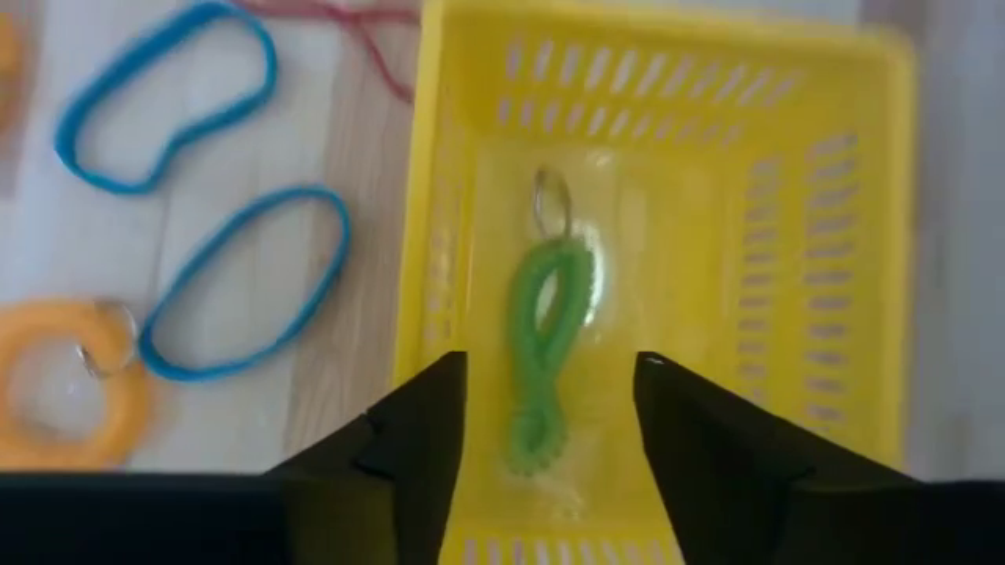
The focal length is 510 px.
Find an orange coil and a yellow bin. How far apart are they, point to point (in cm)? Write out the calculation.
Orange coil: at (65, 391), depth ≈ 15.2 cm
Yellow bin: at (880, 236), depth ≈ 11.9 cm
Difference across the image ≈ 22.6 cm
Depth difference = 15.2 - 11.9 = 3.3 cm
Straight-line distance = sqrt(difference across the image^2 + depth difference^2) = sqrt(22.6^2 + 3.3^2) = 22.8 cm
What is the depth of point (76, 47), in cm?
15.6
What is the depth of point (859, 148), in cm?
12.6
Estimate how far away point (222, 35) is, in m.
0.160
